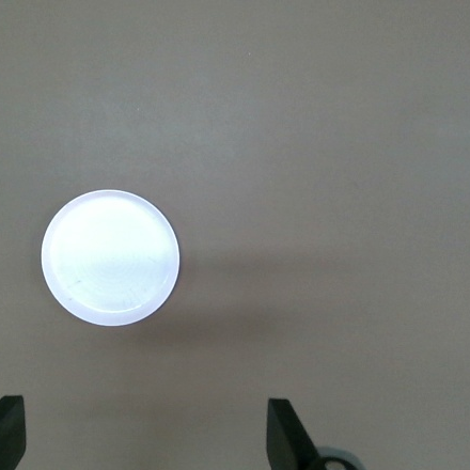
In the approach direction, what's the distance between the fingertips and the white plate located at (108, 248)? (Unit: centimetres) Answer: Around 39.9 cm to go.
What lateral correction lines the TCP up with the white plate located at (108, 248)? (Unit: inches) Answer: Looks like 3.0 in left.
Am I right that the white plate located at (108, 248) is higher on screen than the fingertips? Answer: Yes.
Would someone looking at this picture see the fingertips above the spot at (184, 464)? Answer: Yes.
